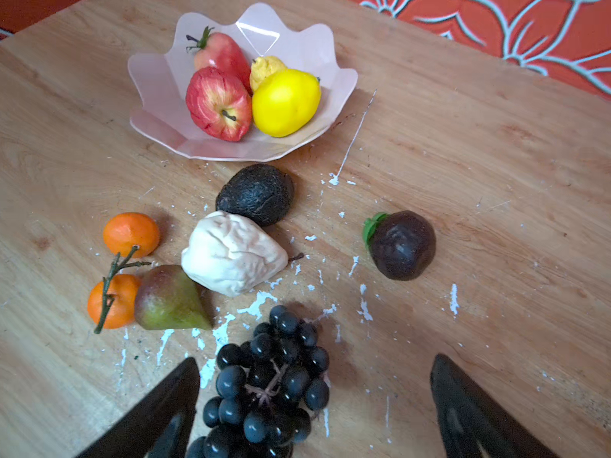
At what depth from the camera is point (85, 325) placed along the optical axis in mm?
244

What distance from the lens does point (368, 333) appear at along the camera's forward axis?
9.46 inches

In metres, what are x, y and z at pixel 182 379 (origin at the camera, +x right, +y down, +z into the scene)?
(-0.039, 0.045, 0.085)

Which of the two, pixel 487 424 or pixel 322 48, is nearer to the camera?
pixel 487 424

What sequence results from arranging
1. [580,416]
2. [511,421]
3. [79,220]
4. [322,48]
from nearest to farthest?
[511,421] → [580,416] → [79,220] → [322,48]

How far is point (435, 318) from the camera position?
0.245 meters

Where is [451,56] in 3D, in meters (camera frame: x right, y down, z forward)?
(0.248, -0.274, 0.418)

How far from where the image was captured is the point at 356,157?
1.074ft

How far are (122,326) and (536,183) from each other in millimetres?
485

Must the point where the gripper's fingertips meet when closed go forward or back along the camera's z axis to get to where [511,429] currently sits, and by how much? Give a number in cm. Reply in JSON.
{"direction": "back", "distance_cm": 3.5}

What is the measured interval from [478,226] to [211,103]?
1.054 feet

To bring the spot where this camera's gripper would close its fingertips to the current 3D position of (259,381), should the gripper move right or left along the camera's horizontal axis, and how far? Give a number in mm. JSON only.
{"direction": "left", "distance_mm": 39}

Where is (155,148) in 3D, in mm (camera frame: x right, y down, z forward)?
(-189, -96, 333)

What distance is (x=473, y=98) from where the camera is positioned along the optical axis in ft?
1.231

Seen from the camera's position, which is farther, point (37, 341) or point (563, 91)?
point (563, 91)

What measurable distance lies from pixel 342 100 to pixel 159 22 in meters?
0.388

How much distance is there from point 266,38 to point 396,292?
0.373 metres

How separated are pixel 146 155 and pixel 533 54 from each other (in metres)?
0.596

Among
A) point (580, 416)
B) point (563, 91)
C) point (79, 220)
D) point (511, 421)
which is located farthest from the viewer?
point (563, 91)

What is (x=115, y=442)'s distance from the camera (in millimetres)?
63

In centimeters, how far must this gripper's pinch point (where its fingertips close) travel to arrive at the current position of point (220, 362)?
12.4

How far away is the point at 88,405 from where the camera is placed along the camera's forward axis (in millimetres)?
219

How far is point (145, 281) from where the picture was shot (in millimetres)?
211

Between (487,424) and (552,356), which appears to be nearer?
(487,424)

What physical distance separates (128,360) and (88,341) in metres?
0.041

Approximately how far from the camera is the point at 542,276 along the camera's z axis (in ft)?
0.858

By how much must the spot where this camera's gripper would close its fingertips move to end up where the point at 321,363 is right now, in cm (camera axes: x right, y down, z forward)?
(0.7, 4.8, 10.3)
